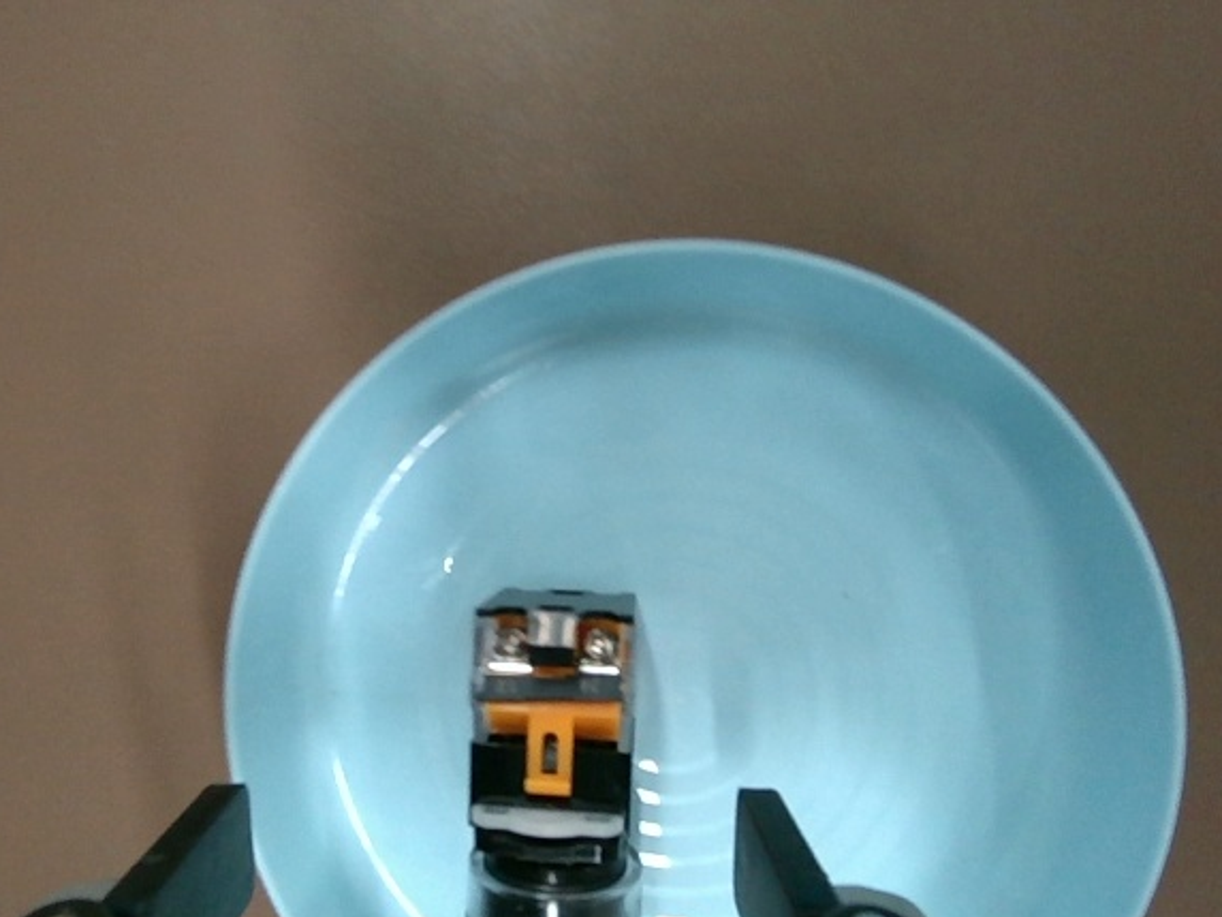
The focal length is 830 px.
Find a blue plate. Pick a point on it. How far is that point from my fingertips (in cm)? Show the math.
Where the fingertips would meet: at (495, 835), depth ≈ 16.4 cm
Blue plate: at (885, 533), depth ≈ 17.2 cm
Ahead = object depth − fingertip depth = 17.2 − 16.4 = 0.8 cm
Right of the fingertips ≈ 8.1 cm
Down from the fingertips ≈ -6.0 cm
Distance = √(ahead² + right² + down²) = √(0.8² + 8.1² + (-6.0)²) = 10.1 cm
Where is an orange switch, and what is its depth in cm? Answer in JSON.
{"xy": [552, 772], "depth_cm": 15.4}
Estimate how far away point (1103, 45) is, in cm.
16.8
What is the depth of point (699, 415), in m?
0.174
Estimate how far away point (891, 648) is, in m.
0.173
